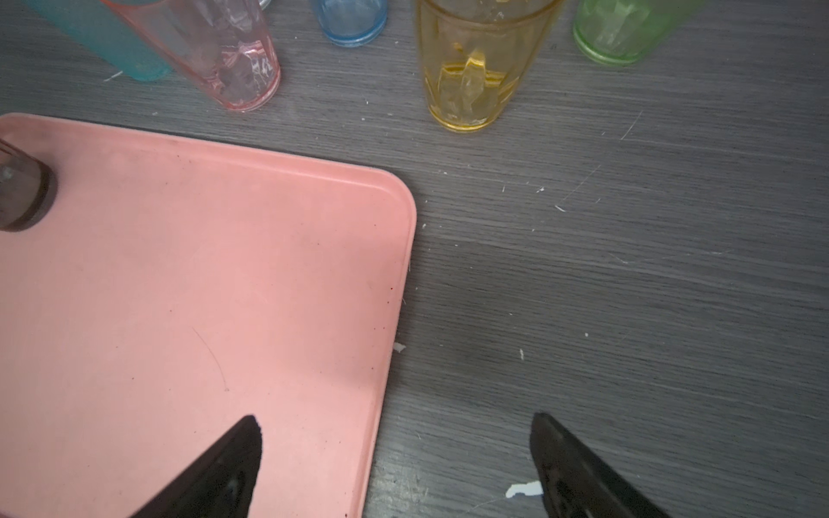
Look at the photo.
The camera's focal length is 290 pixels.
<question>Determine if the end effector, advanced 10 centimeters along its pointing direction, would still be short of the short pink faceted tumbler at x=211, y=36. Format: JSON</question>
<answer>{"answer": true}</answer>
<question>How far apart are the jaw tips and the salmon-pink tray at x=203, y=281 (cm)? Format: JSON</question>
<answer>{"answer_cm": 18.7}</answer>
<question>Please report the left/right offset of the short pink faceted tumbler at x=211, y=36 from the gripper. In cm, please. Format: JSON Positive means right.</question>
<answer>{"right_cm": -11.6}</answer>
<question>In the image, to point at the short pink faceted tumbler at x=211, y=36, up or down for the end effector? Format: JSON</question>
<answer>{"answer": "up"}</answer>
